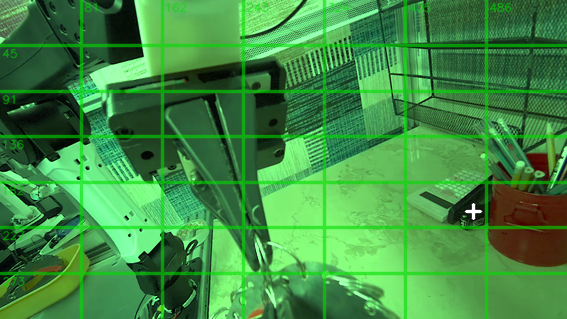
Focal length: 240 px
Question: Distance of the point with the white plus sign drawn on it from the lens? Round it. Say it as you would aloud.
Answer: Forty centimetres

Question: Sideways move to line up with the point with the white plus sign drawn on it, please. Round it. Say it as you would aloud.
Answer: Thirty-three centimetres to the right

